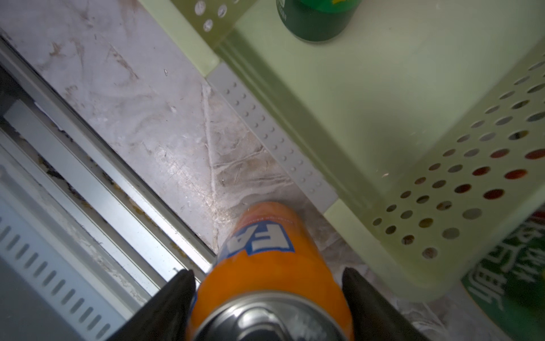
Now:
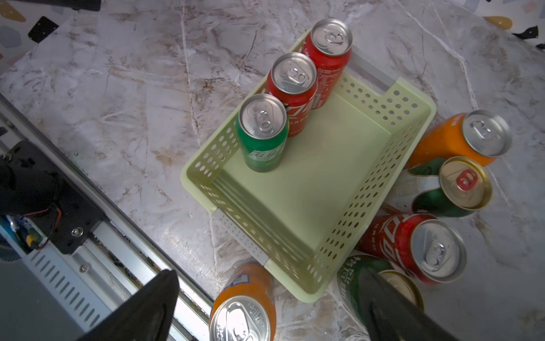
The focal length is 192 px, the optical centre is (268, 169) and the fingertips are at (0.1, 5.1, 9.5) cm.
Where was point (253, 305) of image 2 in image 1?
[311, 322]
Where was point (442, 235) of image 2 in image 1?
out of view
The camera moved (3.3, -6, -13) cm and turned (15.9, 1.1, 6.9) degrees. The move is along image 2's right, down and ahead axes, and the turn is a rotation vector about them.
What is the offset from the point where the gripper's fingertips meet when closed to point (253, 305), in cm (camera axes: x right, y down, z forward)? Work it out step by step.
In image 1: (311, 322)
Lens distortion: small
Corrected for the turn = (311, 322) rotated by (-15.9, -1.1, -6.9) degrees = (349, 426)
Disparity in y = 426 − 305 = 121 px
Pixels from centre = 426 − 169 = 257 px
Depth = (focal length × move down − pixels from centre × move ahead) / disparity = (192 × (-6) − 257 × (-13)) / 121 = (-1152 − (-3341)) / 121 = 2189 / 121 = 18.1 cm
Right of the camera ≈ -1.4 cm
Down from the camera ≈ 11.9 cm
Offset = (right, down, depth) − fingertips = (-1.4, 11.9, 18.1) − (0.1, 5.1, 9.5) = (-1.5, 6.8, 8.6) cm
Between the fingers? no
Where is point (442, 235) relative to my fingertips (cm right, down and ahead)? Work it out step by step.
In image 1: out of view, so can't triangulate
Depth ≈ 19.3 cm
Right of the camera ≈ 17.6 cm
Down from the camera ≈ 6.2 cm
Offset = (right, down, depth) − fingertips = (17.6, 6.2, 19.3) − (0.1, 5.1, 9.5) = (17.5, 1.1, 9.8) cm
Between the fingers? no
